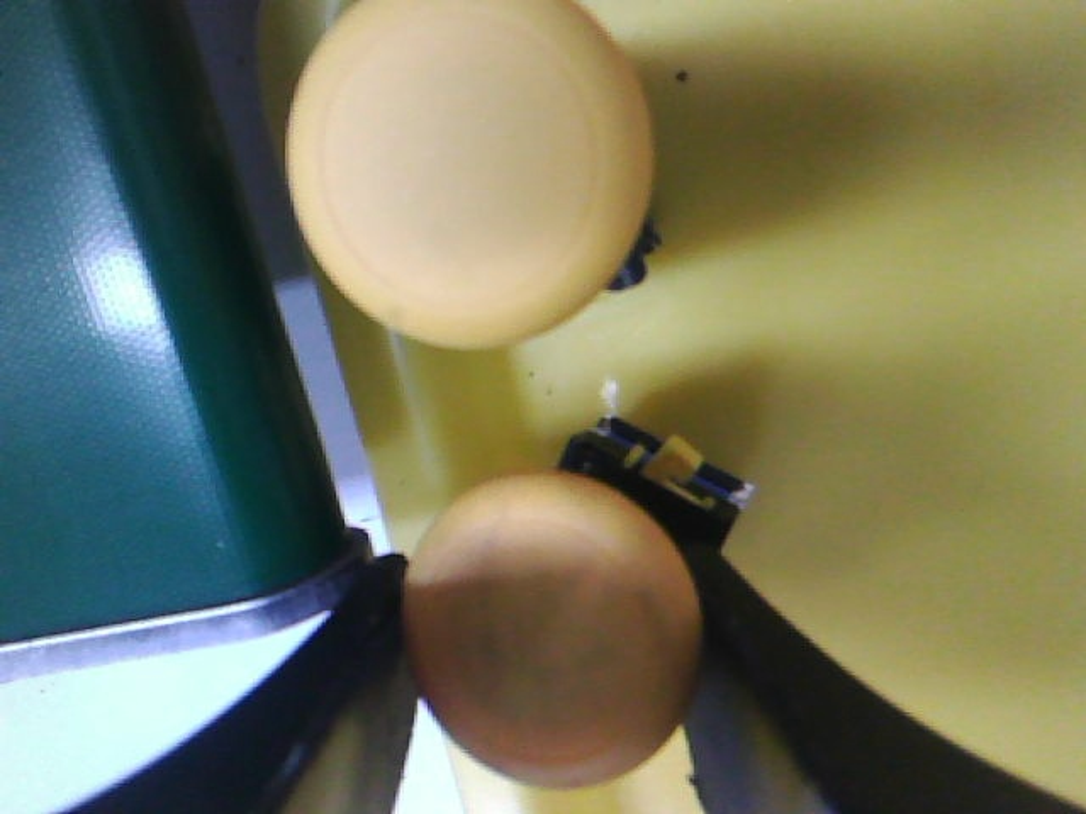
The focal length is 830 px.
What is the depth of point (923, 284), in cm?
15.4
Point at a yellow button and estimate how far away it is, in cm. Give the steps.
Position in the image: (469, 136)
Opposite edges: (289, 173), (650, 173)
Apparent span = 650 - 289 = 361 px
Actual span ≈ 3.9 cm
Distance = focal length * actual span / apparent span = 830 * 3.9 / 361 = 9.0 cm
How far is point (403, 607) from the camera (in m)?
0.10
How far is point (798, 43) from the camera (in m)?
0.15
